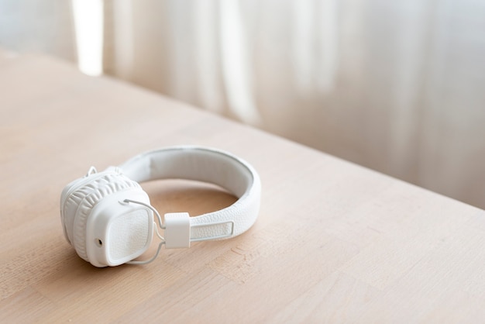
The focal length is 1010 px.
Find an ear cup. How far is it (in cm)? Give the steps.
Location: (87, 202)
Endpoints: (67, 237), (114, 172)
Size in pixels = sqrt((114 - 67)**2 + (237 - 172)**2) = 80 px
Real size ~ 6.2 cm
Distance from the camera = focal length * real size / size in pixels = 1010 * 6.2 / 80 = 78.3 cm
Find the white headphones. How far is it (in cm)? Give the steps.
Location: (130, 211)
Endpoints: (62, 224), (260, 182)
Size in pixels = sqrt((260 - 62)**2 + (224 - 182)**2) = 202 px
Real size ~ 15.9 cm
Distance from the camera = focal length * real size / size in pixels = 1010 * 15.9 / 202 = 79.5 cm
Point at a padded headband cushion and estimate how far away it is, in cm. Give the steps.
Location: (204, 173)
Endpoints: (136, 156), (259, 207)
Size in pixels = sqrt((259 - 136)**2 + (207 - 156)**2) = 133 px
Real size ~ 11.8 cm
Distance from the camera = focal length * real size / size in pixels = 1010 * 11.8 / 133 = 89.6 cm
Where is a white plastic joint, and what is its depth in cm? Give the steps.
Location: (177, 230)
Endpoints: (177, 248), (178, 212)
Size in pixels = sqrt((178 - 177)**2 + (248 - 212)**2) = 36 px
Real size ~ 2.8 cm
Distance from the camera = focal length * real size / size in pixels = 1010 * 2.8 / 36 = 78.6 cm
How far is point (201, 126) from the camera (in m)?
1.02
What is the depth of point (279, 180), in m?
0.92
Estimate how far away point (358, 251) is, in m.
0.81
